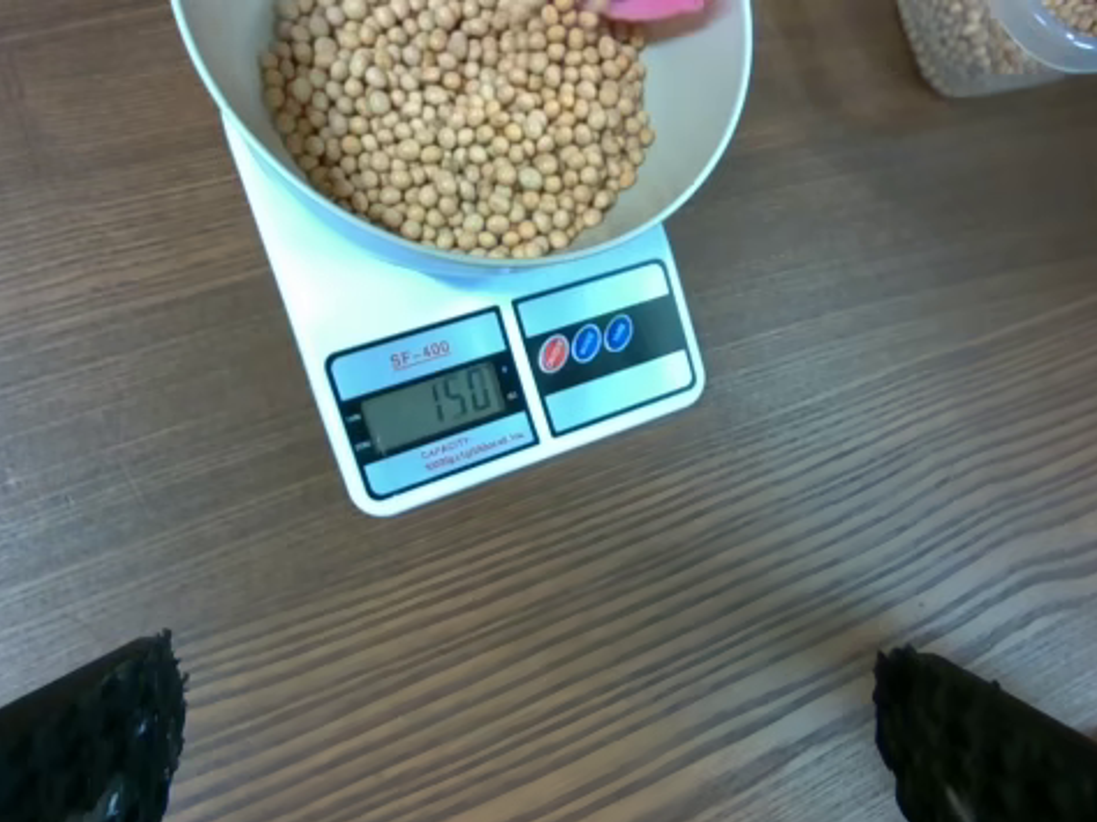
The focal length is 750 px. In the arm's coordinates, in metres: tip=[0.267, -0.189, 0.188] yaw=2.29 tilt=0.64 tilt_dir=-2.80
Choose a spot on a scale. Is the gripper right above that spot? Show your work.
Scale: pixel (477, 373)
Where the gripper would land: (407, 569)
Gap right in the picture ≈ 0.023 m
Gap up in the picture ≈ 0.074 m
Picture right, in the arm's axes = (cos(yaw), sin(yaw)) = (cos(2.29), sin(2.29)) = (-0.659, 0.752)
Picture up, in the arm's axes = (-sin(yaw), cos(yaw)) = (-0.752, -0.659)
Move = gap right × picture right + gap up × picture up = 0.023 × (-0.659, 0.752) + 0.074 × (-0.752, -0.659) = (-0.071, -0.031) m
New position = tip + move = (0.267, -0.189) + (-0.071, -0.031) = (0.196, -0.220) m
Distance to move = √((-0.071)² + (-0.031)²) = 0.077 m
Lined up (within 0.02 m)? 0.077 ≥ 0.02, so no
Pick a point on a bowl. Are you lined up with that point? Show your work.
Bowl: pixel (697, 54)
Where the gripper would land: (407, 569)
Gap right in the picture ≈ 0.083 m
Gap up in the picture ≈ 0.175 m
Picture right, in the arm's axes = (cos(yaw), sin(yaw)) = (cos(2.29), sin(2.29)) = (-0.659, 0.752)
Picture up, in the arm's axes = (-sin(yaw), cos(yaw)) = (-0.752, -0.659)
Move = gap right × picture right + gap up × picture up = 0.083 × (-0.659, 0.752) + 0.175 × (-0.752, -0.659) = (-0.186, -0.053) m
New position = tip + move = (0.267, -0.189) + (-0.186, -0.053) = (0.081, -0.242) m
Distance to move = √((-0.186)² + (-0.053)²) = 0.193 m
Lined up (within 0.02 m)? 0.193 ≥ 0.02, so no
